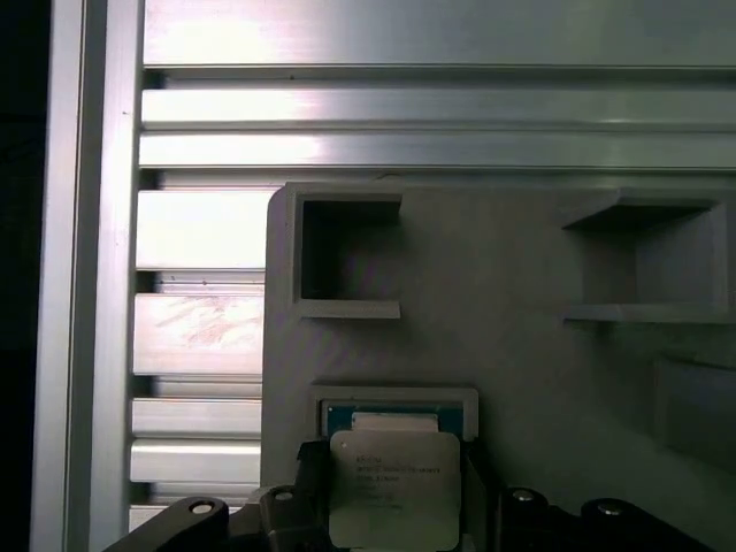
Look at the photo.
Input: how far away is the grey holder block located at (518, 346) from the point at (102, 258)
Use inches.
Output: 6
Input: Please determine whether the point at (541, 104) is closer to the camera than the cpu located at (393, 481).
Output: No
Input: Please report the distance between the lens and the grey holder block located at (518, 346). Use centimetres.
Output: 16
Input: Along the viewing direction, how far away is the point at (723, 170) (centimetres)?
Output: 17
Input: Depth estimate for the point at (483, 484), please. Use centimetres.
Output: 12
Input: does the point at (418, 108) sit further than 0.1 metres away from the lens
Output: Yes
